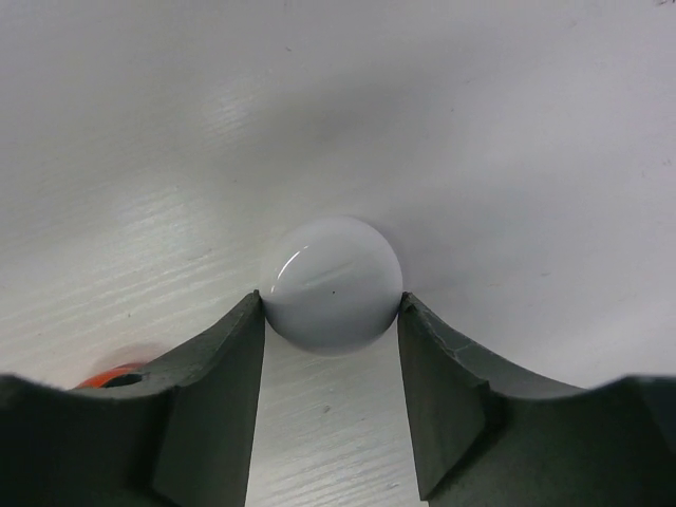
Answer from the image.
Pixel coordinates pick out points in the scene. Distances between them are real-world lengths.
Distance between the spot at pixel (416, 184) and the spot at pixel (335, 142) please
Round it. 3 cm
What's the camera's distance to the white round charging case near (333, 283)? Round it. 14 cm
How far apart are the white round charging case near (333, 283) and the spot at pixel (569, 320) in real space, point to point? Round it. 10 cm
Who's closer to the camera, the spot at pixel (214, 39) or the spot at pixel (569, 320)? the spot at pixel (214, 39)
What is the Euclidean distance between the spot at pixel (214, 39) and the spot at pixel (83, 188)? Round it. 7 cm
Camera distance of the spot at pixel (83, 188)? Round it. 14 cm
